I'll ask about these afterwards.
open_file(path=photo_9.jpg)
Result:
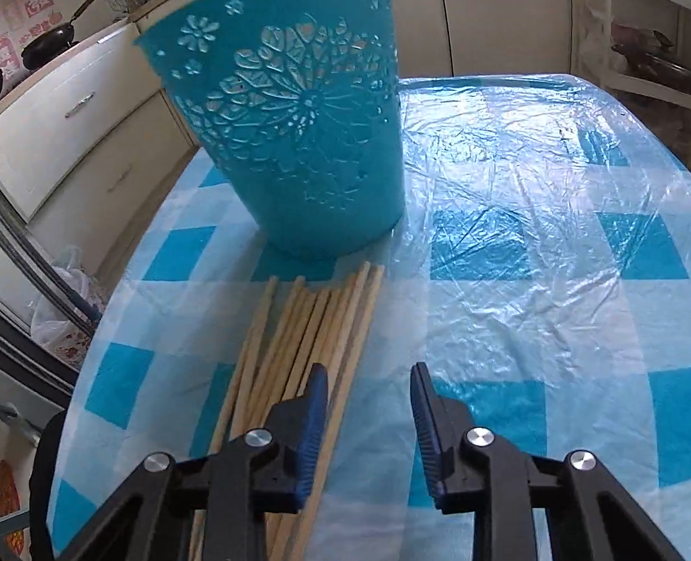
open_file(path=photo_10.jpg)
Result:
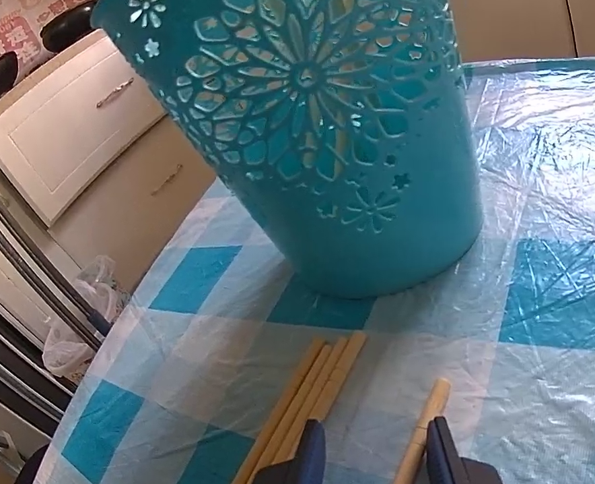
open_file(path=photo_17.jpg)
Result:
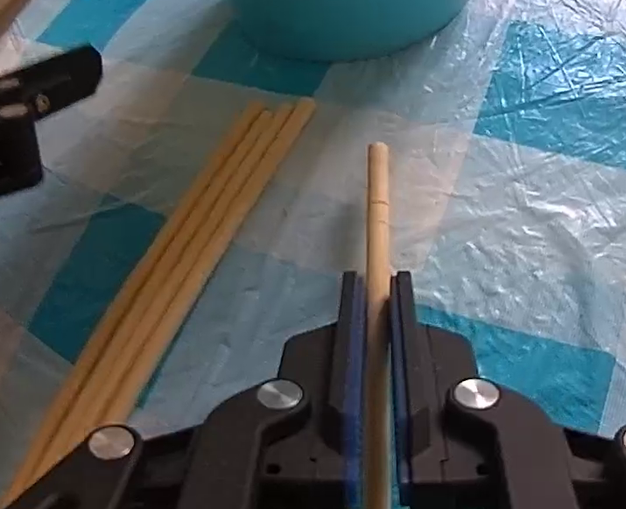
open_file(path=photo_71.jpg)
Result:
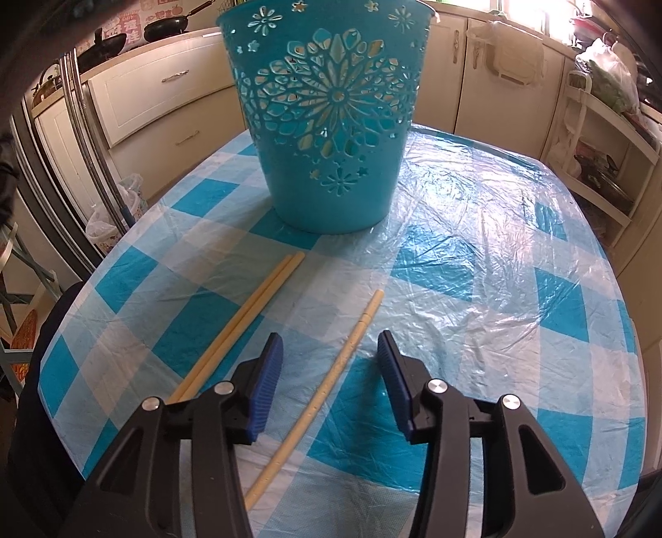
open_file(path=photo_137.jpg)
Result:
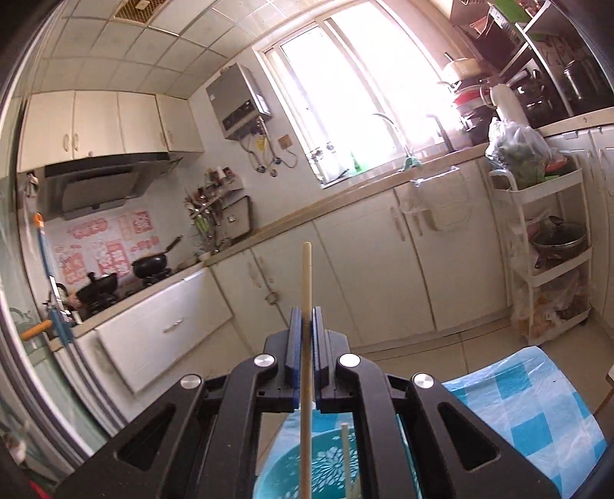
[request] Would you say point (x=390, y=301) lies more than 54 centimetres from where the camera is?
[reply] Yes
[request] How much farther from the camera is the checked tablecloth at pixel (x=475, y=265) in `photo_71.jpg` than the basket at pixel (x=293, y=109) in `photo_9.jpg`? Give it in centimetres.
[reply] 3.1 centimetres
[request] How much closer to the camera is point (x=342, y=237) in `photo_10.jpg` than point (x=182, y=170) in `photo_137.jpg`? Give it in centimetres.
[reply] 168.5 centimetres
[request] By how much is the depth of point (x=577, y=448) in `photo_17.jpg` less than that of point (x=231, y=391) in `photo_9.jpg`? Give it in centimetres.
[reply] 8.9 centimetres
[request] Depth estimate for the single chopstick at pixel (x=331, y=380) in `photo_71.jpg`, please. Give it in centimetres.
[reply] Approximately 11.7 centimetres
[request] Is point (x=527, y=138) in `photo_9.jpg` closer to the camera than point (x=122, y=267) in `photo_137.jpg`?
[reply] Yes
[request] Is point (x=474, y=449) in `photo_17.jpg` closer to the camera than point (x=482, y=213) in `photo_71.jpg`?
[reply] Yes
